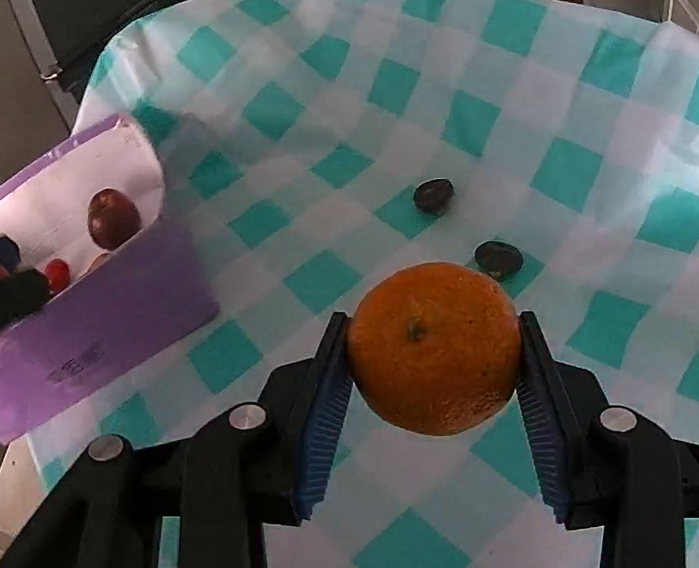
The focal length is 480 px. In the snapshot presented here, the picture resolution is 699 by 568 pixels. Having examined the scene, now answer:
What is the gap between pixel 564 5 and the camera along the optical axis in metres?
0.37

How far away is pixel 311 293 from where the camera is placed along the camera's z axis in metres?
0.43

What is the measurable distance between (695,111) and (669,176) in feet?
0.20

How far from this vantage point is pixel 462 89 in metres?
0.45

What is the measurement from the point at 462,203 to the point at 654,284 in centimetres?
20.0

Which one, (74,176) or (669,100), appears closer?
(669,100)

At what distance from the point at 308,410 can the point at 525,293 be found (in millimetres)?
333

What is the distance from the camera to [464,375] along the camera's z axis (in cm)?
9.9

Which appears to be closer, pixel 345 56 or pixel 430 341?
pixel 430 341

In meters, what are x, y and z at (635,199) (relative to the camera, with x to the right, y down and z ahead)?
(0.239, -0.066, 0.353)

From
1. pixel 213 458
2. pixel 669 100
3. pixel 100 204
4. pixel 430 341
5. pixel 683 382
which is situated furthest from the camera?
pixel 100 204

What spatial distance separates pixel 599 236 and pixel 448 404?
13.55 inches

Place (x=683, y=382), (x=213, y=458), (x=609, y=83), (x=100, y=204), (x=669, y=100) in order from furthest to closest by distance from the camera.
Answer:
(x=100, y=204)
(x=609, y=83)
(x=669, y=100)
(x=683, y=382)
(x=213, y=458)

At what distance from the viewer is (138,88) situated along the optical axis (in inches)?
19.97

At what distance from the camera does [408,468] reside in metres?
0.32

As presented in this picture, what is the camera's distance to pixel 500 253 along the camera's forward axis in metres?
0.39

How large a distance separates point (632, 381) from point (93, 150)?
0.59 meters

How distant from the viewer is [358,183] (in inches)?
20.15

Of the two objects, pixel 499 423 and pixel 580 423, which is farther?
pixel 499 423

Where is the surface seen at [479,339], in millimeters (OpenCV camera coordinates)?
(27, 12, 101)

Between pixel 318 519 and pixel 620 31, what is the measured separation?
1.530 feet

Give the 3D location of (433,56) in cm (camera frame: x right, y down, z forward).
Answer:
(8.5, -23.9, 46.6)

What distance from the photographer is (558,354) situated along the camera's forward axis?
0.34m
